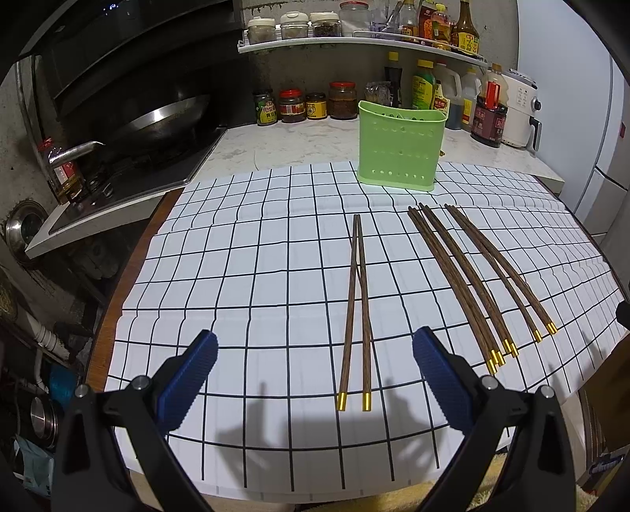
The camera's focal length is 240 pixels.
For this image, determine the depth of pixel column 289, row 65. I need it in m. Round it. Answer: 0.59 m
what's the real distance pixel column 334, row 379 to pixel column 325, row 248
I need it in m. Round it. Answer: 0.16 m
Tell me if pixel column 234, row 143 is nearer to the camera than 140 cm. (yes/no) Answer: Yes
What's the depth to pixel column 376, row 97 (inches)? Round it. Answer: 25 in
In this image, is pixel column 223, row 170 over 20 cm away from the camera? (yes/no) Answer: Yes
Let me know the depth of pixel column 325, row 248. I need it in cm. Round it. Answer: 30 cm
